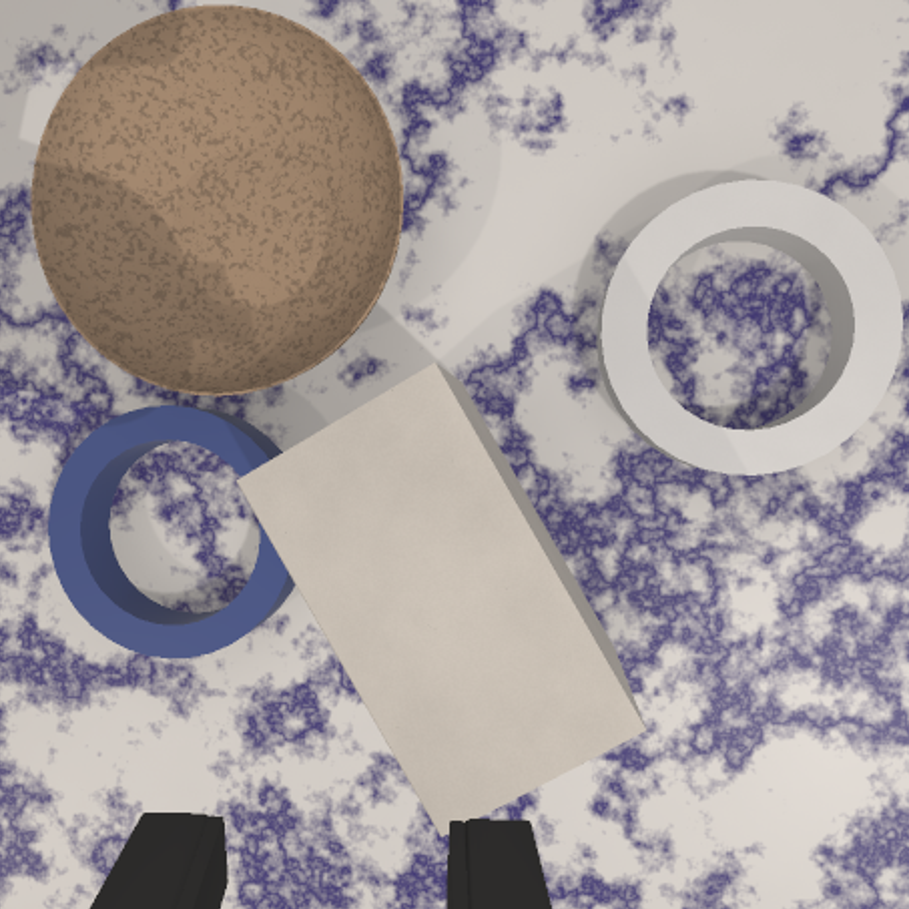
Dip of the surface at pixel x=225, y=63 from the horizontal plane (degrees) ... 45
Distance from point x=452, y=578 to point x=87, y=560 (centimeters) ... 18
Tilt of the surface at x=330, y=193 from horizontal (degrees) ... 29
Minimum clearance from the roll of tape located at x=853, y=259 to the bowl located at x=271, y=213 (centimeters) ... 8
